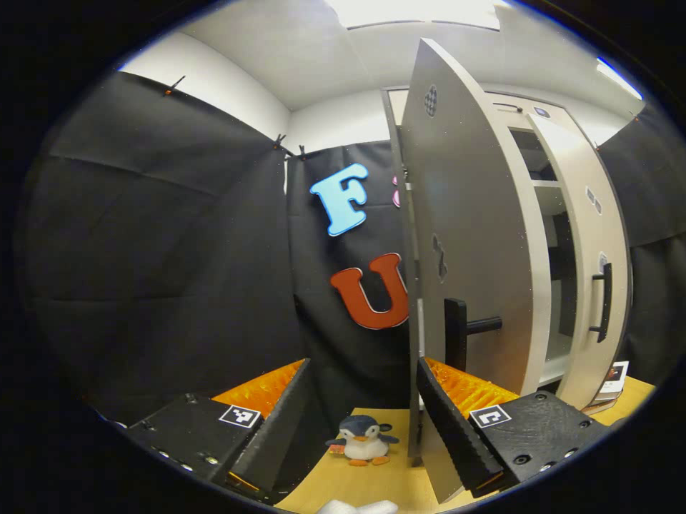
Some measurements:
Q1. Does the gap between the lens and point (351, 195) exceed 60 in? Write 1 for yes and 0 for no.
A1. 0

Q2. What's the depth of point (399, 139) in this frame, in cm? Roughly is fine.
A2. about 40 cm

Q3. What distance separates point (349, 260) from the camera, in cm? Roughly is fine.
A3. about 106 cm

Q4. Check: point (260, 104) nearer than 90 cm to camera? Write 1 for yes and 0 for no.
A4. 0

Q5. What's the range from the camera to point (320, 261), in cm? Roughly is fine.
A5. about 109 cm

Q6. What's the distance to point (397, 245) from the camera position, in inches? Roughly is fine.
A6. about 39 in

